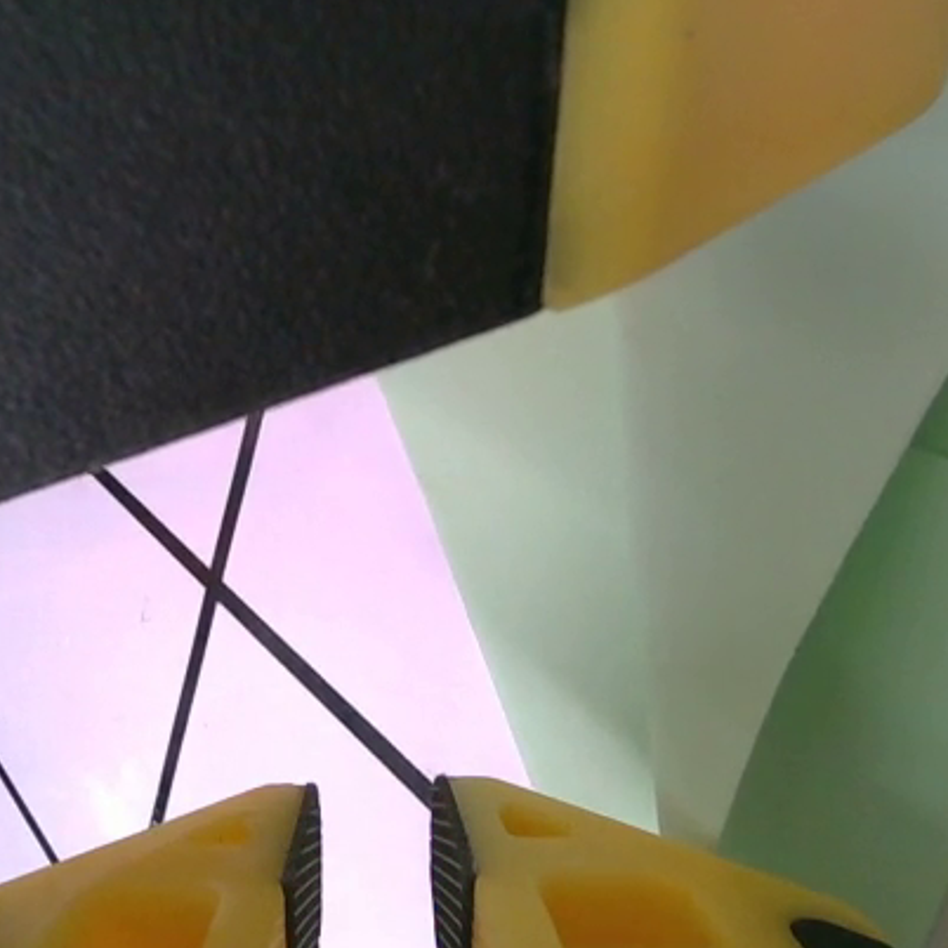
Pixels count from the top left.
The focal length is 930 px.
### On which side, left or right, of the fingers is the thin pale mint-green paper sheet at (x=869, y=769)?
right

